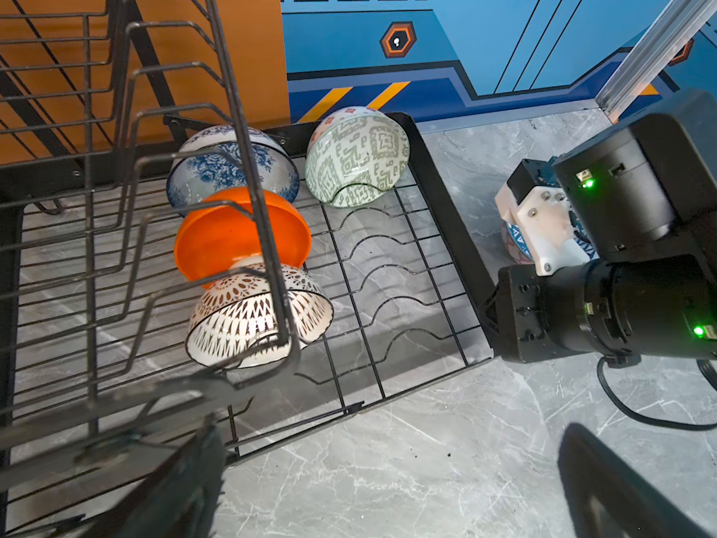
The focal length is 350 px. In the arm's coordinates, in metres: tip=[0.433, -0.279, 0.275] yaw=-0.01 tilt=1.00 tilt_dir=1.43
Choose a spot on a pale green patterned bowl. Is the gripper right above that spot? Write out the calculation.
Pale green patterned bowl: at (360, 145)
Going straight down, the gripper lands at: (333, 459)
Gap right in the image ≈ 0.000 m
Gap up in the image ≈ 0.258 m
Image right, in the arm's axes = (cos(yaw), sin(yaw)) = (cos(-0.01), sin(-0.01)) = (1.000, -0.010)
Image up, in the arm's axes = (-sin(yaw), cos(yaw)) = (0.010, 1.000)
Move = gap right × image right + gap up × image up = 0.000 × (1.000, -0.010) + 0.258 × (0.010, 1.000) = (0.003, 0.258) m
Goal = tip + move = (0.433, -0.279) + (0.003, 0.258) = (0.436, -0.021) m
Distance to move = √(0.003² + 0.258²) = 0.258 m
Lined up (within 0.02 m)? 0.258 ≥ 0.02, so no
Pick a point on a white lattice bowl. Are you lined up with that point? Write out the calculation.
White lattice bowl: at (232, 322)
Going straight down, the gripper lands at: (333, 459)
Gap right in the image ≈ -0.083 m
Gap up in the image ≈ 0.079 m
Image right, in the arm's axes = (cos(yaw), sin(yaw)) = (cos(-0.01), sin(-0.01)) = (1.000, -0.010)
Image up, in the arm's axes = (-sin(yaw), cos(yaw)) = (0.010, 1.000)
Move = gap right × image right + gap up × image up = -0.083 × (1.000, -0.010) + 0.079 × (0.010, 1.000) = (-0.082, 0.080) m
Goal = tip + move = (0.433, -0.279) + (-0.082, 0.080) = (0.351, -0.199) m
Distance to move = √((-0.082)² + 0.080²) = 0.115 m
Lined up (within 0.02 m)? 0.115 ≥ 0.02, so no
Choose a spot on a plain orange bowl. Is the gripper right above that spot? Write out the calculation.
Plain orange bowl: at (218, 235)
Going straight down, the gripper lands at: (333, 459)
Gap right in the image ≈ -0.112 m
Gap up in the image ≈ 0.151 m
Image right, in the arm's axes = (cos(yaw), sin(yaw)) = (cos(-0.01), sin(-0.01)) = (1.000, -0.010)
Image up, in the arm's axes = (-sin(yaw), cos(yaw)) = (0.010, 1.000)
Move = gap right × image right + gap up × image up = -0.112 × (1.000, -0.010) + 0.151 × (0.010, 1.000) = (-0.110, 0.152) m
Goal = tip + move = (0.433, -0.279) + (-0.110, 0.152) = (0.323, -0.127) m
Distance to move = √((-0.110)² + 0.152²) = 0.188 m
Lined up (within 0.02 m)? 0.188 ≥ 0.02, so no
